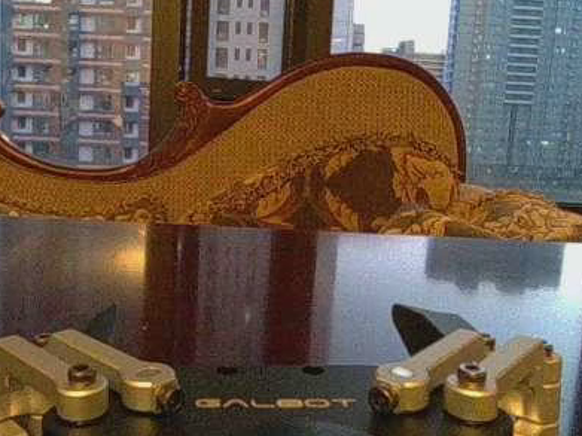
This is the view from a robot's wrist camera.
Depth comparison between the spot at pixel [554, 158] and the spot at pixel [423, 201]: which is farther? The spot at pixel [554, 158].
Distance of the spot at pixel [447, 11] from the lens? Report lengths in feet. 6.8 ft.
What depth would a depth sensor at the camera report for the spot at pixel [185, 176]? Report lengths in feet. 4.8 ft.
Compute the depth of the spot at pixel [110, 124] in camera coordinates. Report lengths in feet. 6.7 ft.
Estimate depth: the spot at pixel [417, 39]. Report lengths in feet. 6.8 ft.
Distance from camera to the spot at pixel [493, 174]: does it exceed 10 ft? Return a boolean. False
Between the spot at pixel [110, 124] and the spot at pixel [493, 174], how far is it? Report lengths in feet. 4.6 ft.
